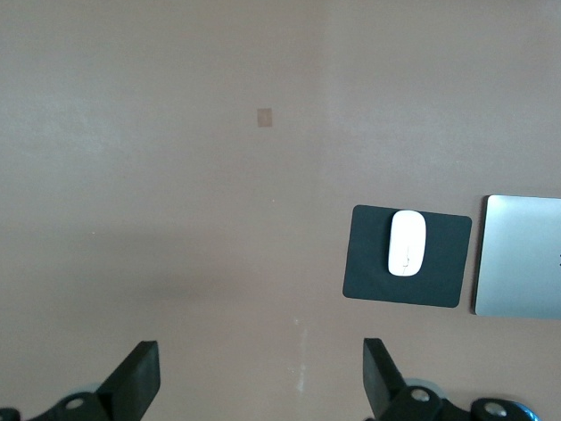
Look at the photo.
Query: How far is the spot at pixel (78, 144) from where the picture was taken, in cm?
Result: 57.1 cm
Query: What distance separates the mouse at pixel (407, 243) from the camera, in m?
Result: 0.568 m
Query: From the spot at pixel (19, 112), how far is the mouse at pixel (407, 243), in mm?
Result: 670 mm
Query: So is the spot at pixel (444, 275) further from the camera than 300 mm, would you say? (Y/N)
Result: Y
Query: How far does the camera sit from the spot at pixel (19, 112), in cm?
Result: 56.6 cm
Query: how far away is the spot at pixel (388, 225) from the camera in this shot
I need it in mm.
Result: 586 mm
